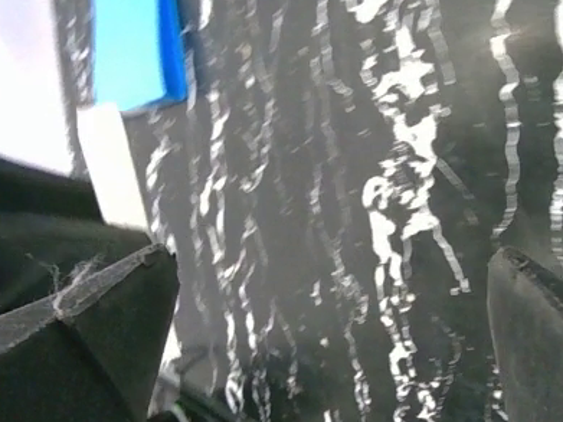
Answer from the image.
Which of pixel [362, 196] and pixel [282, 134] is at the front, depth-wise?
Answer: pixel [362, 196]
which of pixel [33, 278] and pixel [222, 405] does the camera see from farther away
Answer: pixel [222, 405]
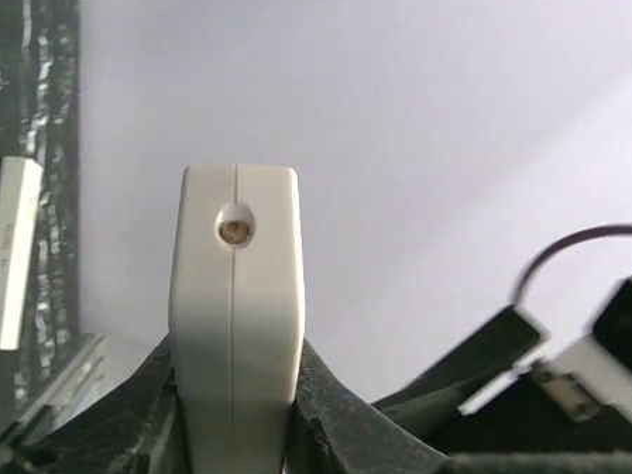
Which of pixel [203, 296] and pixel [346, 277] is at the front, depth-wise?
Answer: pixel [203, 296]
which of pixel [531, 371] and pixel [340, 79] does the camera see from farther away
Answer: pixel [340, 79]
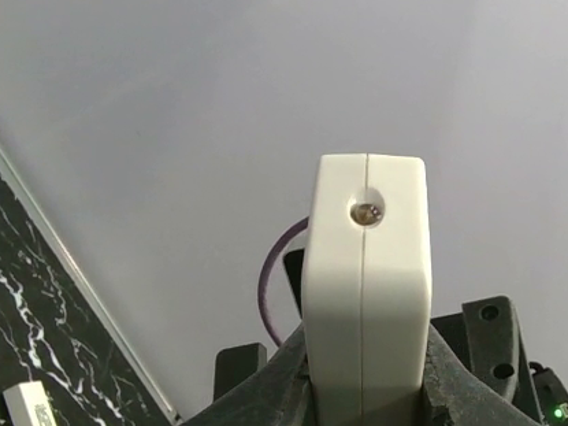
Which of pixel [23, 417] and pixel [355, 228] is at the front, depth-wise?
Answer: pixel [355, 228]
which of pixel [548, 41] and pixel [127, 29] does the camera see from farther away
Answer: pixel [127, 29]
